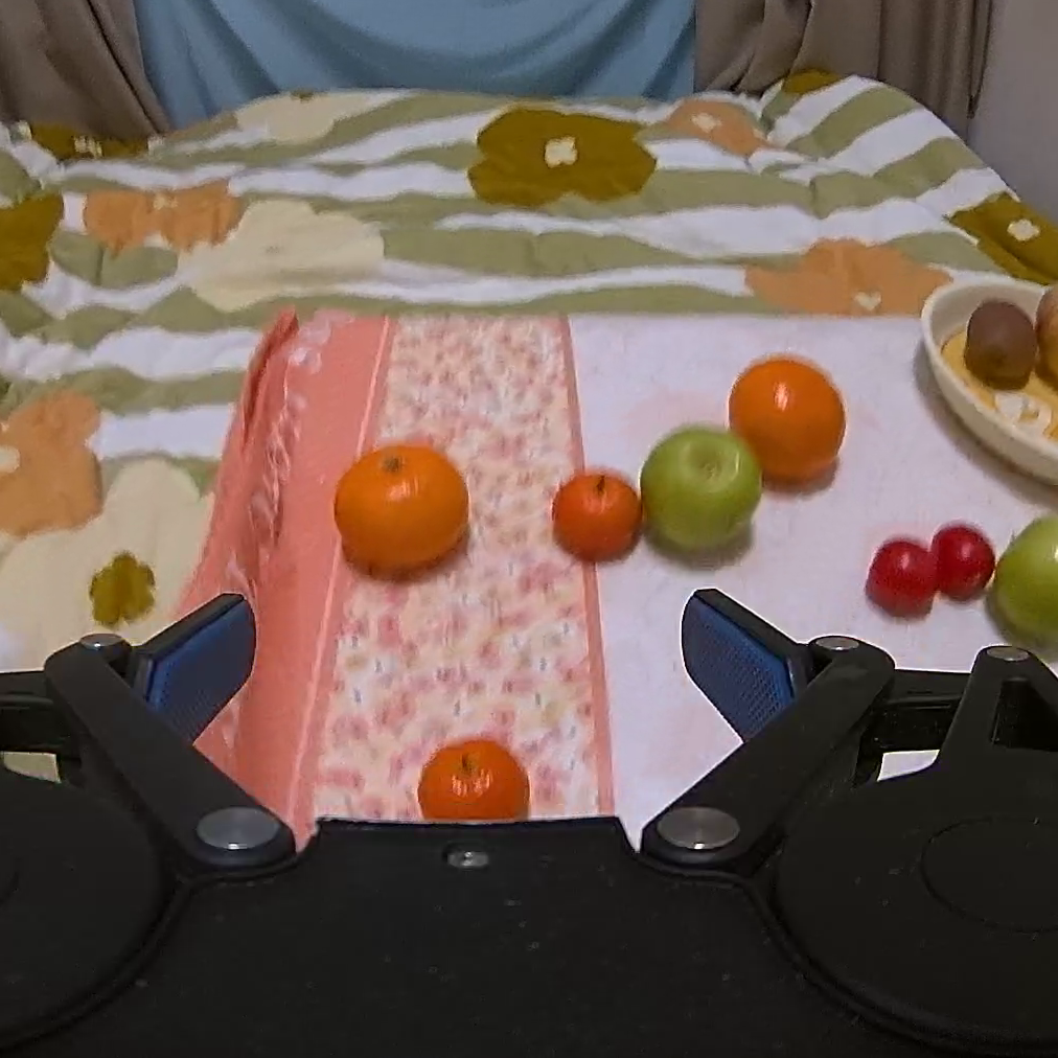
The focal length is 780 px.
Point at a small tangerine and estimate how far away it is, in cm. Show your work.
Pixel: (594, 514)
Edges: (596, 469), (596, 564)
Span in the image = 564 - 469 = 95 px
Real span ≈ 4.1 cm
Depth = focal length × real span / span in the image = 780 × 4.1 / 95 = 33.7 cm
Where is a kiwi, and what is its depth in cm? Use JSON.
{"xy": [1002, 342], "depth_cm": 39.4}
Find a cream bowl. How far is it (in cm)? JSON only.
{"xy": [1036, 450], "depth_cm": 32.4}
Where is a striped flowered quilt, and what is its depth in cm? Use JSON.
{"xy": [440, 225], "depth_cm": 98.0}
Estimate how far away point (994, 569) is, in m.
0.294
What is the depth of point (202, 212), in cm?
101.6
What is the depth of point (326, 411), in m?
0.432
